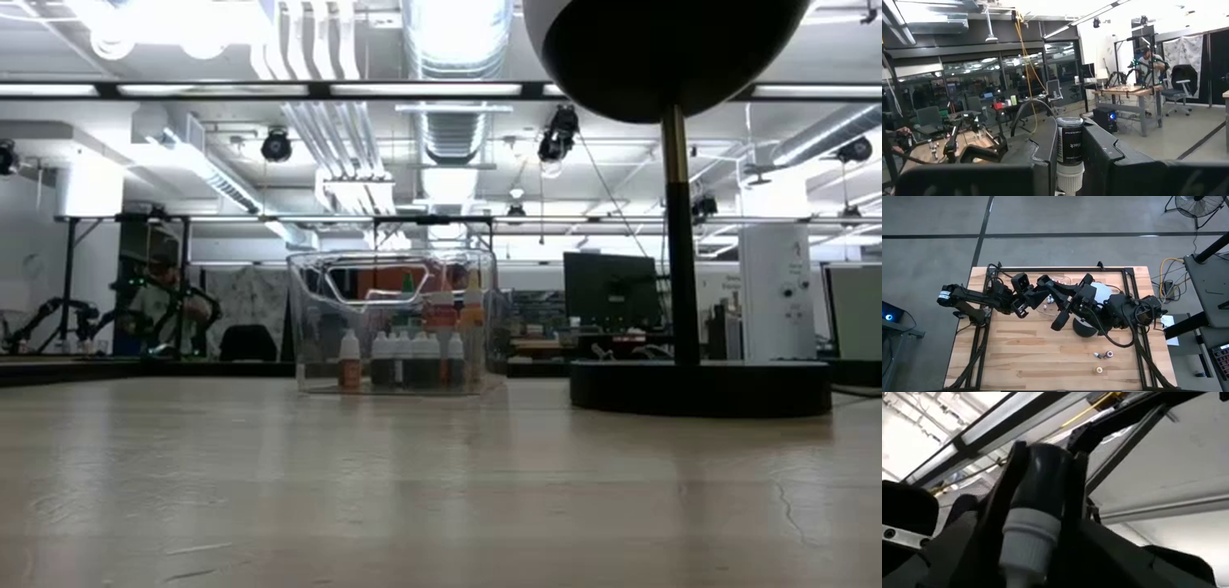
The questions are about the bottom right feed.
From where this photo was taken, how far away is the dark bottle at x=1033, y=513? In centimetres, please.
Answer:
about 9.6 centimetres
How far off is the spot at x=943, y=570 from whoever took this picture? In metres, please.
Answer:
about 0.065 metres
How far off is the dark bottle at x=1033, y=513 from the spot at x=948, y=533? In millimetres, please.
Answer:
about 25 millimetres
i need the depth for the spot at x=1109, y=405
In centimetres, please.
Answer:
about 212.3 centimetres
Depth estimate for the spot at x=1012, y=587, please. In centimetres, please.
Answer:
about 9.3 centimetres
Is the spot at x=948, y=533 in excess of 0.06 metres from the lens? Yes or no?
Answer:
yes
